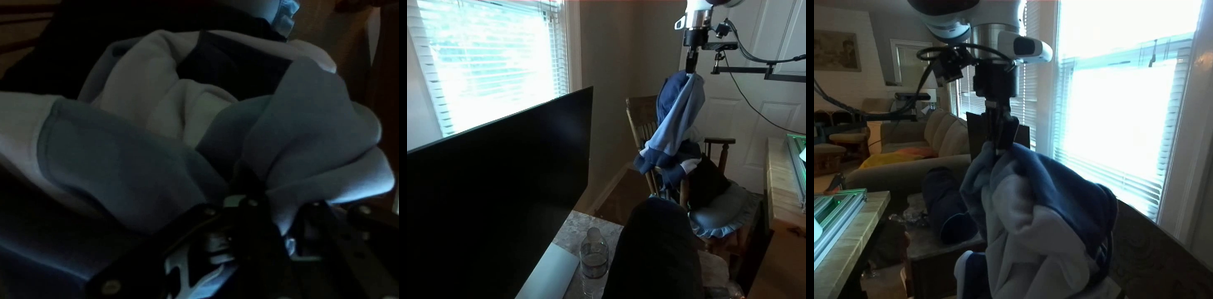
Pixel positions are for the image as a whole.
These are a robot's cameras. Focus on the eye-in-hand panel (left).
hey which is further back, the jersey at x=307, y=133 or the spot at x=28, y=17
the spot at x=28, y=17
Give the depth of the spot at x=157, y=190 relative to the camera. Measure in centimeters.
16.5 centimeters
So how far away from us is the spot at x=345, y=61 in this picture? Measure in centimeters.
109.6 centimeters
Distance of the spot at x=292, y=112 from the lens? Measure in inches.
5.6 inches
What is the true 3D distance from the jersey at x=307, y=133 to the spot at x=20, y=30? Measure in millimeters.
647 millimeters
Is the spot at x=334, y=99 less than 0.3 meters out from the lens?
yep
